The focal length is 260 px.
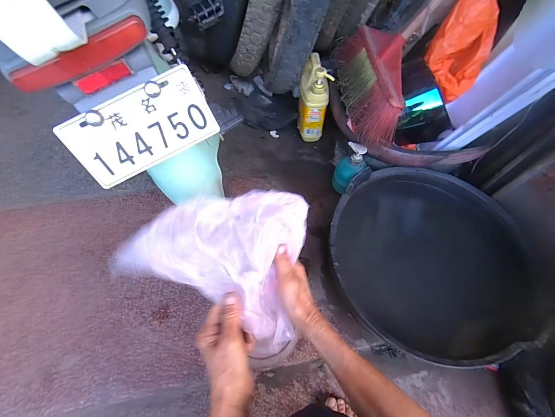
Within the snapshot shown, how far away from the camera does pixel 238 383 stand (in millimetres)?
302

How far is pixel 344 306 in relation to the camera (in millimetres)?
627

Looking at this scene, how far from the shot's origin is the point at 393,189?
1180 millimetres

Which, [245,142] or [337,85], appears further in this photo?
[245,142]

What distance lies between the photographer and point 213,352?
1.019 feet

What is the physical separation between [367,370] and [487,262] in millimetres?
551

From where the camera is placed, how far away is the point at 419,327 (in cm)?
82.9

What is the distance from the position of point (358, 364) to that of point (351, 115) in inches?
20.29

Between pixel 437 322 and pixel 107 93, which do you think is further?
pixel 437 322

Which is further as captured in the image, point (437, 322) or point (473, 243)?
point (437, 322)

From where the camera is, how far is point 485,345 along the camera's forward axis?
0.629 m

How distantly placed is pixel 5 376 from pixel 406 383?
2.820 feet

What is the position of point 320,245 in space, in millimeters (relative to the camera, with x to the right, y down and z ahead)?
(110, 95, 677)

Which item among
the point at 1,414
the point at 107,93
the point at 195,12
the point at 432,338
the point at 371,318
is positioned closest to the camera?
the point at 107,93

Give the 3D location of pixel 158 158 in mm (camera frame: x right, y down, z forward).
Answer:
(-169, -71, 373)

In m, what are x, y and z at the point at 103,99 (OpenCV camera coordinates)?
(-0.218, -0.136, 0.328)

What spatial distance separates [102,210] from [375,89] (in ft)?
2.538

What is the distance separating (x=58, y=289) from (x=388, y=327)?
99.2 cm

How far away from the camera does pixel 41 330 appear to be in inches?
23.84

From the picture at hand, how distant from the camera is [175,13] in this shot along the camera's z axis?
0.690 meters

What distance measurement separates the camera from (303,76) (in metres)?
0.752

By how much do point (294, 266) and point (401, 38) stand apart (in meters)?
0.557

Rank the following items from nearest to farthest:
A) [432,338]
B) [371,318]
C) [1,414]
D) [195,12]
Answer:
[1,414]
[195,12]
[432,338]
[371,318]
